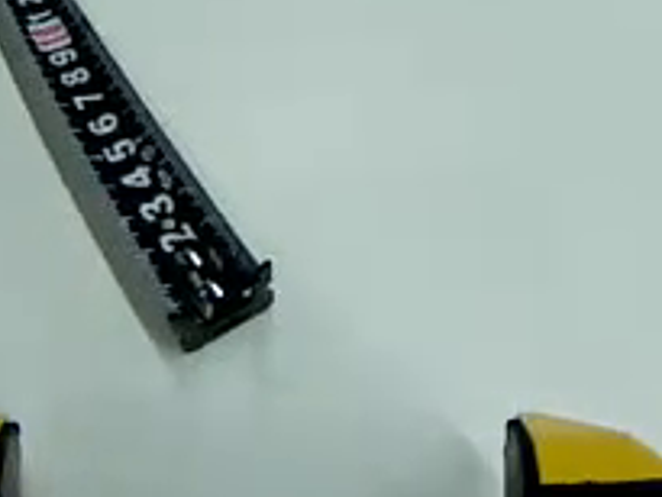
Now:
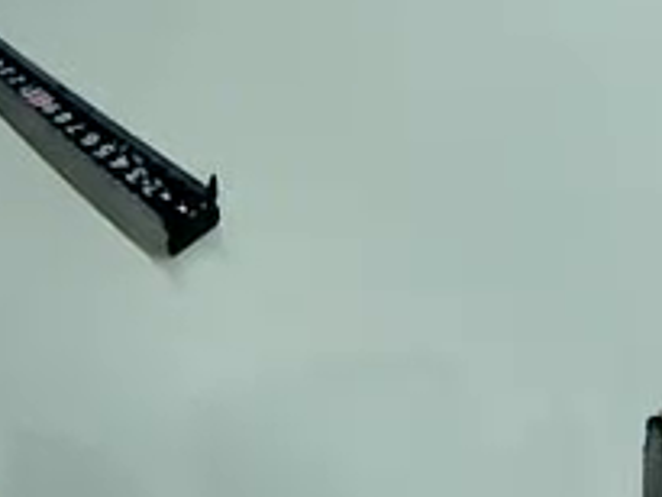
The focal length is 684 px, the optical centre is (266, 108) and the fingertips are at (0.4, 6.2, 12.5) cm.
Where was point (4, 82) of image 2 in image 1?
[11, 1]
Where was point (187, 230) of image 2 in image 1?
[213, 319]
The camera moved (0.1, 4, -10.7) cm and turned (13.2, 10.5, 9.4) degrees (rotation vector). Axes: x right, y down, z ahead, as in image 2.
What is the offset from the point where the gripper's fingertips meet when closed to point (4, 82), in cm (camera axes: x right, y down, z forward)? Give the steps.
Same point in image 1: (11, 1)
Lens distortion: large, but it mostly cancels out here
Without the rotation = (11, 1) rotated by (-13.2, -10.5, -9.4) degrees = (-146, 215)
Shift in x = -146 - 4 = -150 px
Pixels from centre = -146 - 266 = -412 px
Depth = (focal length * move right - pixels from centre * move ahead) / shift = (684 * 0.1 - (-412) * (-10.7)) / (-150) = (68.4 - 4408.4) / (-150) = -4340 / (-150) = 28.9 cm
Right of the camera: about -11.7 cm
Down from the camera: about -1.2 cm
From the fingertips = (right, down, depth) - fingertips = (-11.7, -1.2, 28.9) - (0.4, 6.2, 12.5) = (-12.1, -7.4, 16.4) cm
Between the fingers? no
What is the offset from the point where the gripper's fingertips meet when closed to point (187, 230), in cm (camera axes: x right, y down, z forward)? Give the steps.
Same point in image 1: (213, 319)
Lens distortion: small
Without the rotation = (213, 319) rotated by (-13.2, -10.5, -9.4) degrees = (125, 536)
Shift in y = 536 - 230 = 306 px
Pixels from centre = 536 - 108 = 428 px
Depth = (focal length * move down - pixels from centre * move ahead) / shift = (684 * 4 - 428 * (-10.7)) / 306 = (2736 - (-4579.6)) / 306 = 7315.6 / 306 = 23.9 cm
Right of the camera = (x - centre x) * depth / focal length = (187 - 266) * 23.9 / 684 = -2.8 cm
Down from the camera = (y - centre y) * depth / focal length = (230 - 108) * 23.9 / 684 = 4.3 cm
From the fingertips = (right, down, depth) - fingertips = (-2.8, 4.3, 23.9) - (0.4, 6.2, 12.5) = (-3.2, -1.9, 11.4) cm
Between the fingers? no
